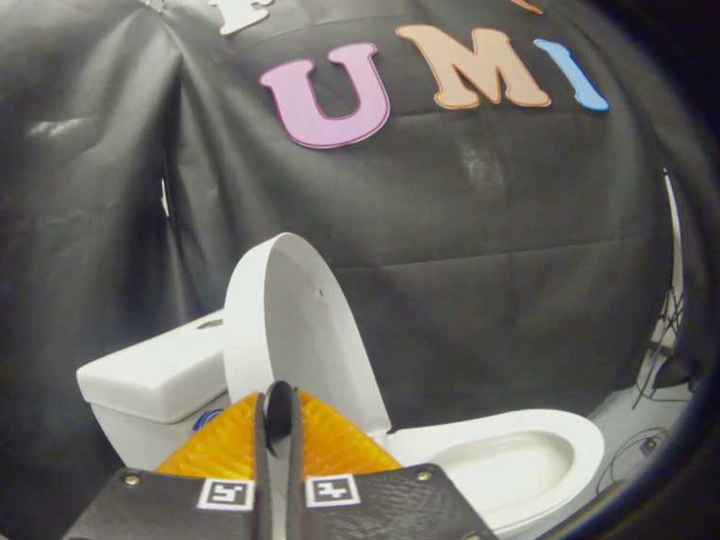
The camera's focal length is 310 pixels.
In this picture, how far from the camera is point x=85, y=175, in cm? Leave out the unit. 41.1
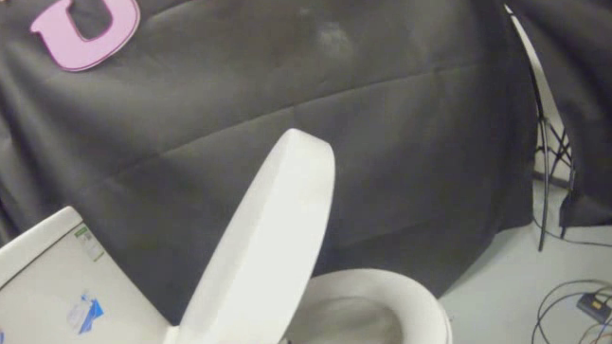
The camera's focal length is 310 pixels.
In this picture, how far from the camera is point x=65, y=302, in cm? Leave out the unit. 30.5
